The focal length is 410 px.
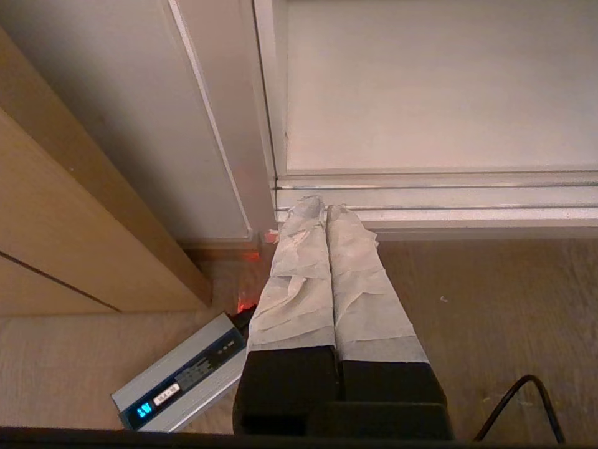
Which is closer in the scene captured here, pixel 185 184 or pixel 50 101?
pixel 50 101

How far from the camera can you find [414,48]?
0.801m

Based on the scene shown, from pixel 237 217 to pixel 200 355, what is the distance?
0.209 meters

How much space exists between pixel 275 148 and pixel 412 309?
34.6 centimetres

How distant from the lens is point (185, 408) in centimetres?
54.0

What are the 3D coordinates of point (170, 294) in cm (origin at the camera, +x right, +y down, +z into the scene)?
(-18.4, 9.9, 57.3)

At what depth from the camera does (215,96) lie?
40.1 cm

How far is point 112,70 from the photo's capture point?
14.06 inches

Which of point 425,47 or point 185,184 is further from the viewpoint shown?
point 425,47

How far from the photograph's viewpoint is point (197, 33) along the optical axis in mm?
334

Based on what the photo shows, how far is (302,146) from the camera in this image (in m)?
0.709

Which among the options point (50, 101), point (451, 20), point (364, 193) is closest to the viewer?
point (50, 101)

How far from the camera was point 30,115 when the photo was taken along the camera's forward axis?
0.874 feet

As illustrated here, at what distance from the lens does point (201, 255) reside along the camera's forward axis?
69.0cm

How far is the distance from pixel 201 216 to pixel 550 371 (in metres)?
0.587

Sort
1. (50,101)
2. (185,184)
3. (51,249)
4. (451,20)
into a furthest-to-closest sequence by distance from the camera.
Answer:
1. (451,20)
2. (185,184)
3. (51,249)
4. (50,101)

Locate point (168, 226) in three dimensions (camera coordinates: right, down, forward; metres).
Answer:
(-0.206, 0.002, 0.631)

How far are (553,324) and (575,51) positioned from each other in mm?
537

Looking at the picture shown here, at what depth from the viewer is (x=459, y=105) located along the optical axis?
2.493 ft

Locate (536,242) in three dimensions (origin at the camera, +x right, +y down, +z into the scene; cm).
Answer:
(42.1, 3.3, 73.4)

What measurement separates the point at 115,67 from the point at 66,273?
0.266 m

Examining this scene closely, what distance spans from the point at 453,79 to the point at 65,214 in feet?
2.322

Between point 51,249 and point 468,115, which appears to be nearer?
point 51,249
